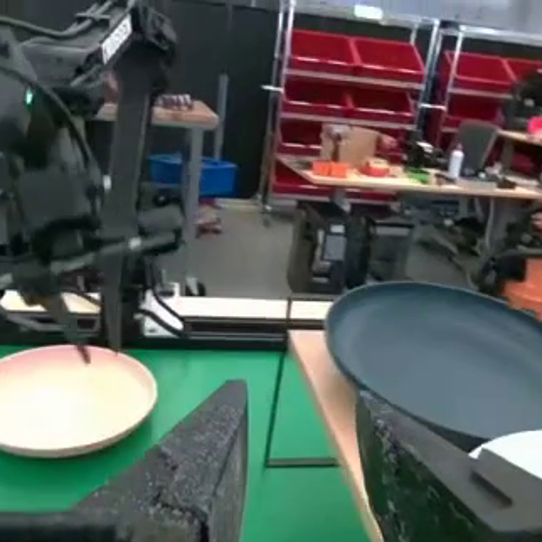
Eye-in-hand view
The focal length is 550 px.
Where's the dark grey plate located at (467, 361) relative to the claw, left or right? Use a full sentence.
To grasp the dark grey plate located at (467, 361), the jaws have to slide right.
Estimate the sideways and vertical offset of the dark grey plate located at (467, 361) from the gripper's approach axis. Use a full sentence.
The gripper should go 0.157 metres to the right and 0.126 metres down.
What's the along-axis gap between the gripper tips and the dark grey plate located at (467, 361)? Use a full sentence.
For the fingertips to be even with the dark grey plate located at (467, 361), the arm must advance 0.271 metres.
